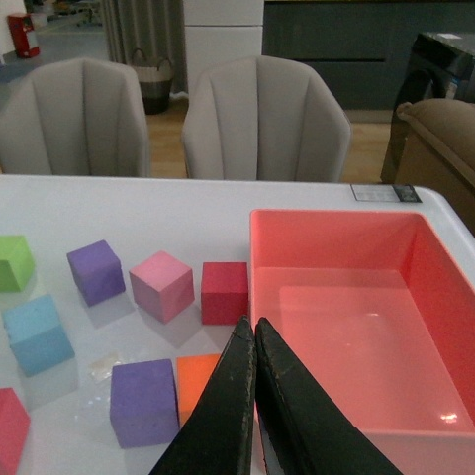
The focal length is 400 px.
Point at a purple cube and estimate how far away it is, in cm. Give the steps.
Location: (144, 420)
Edges: (137, 363), (148, 446)
Apparent size = sqrt((148 - 137)**2 + (446 - 363)**2) = 84 px
True size ~ 8.2 cm
Depth = focal length * true size / apparent size = 400 * 8.2 / 84 = 39.0 cm
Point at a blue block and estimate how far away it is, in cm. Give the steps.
Location: (39, 341)
Edges: (23, 304), (49, 367)
Apparent size = sqrt((49 - 23)**2 + (367 - 304)**2) = 68 px
True size ~ 8.3 cm
Depth = focal length * true size / apparent size = 400 * 8.3 / 68 = 48.8 cm
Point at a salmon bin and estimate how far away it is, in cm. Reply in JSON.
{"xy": [364, 292], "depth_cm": 57.7}
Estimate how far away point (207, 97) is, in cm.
108.5
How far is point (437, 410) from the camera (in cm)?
42.6
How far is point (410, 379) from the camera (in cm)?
45.8
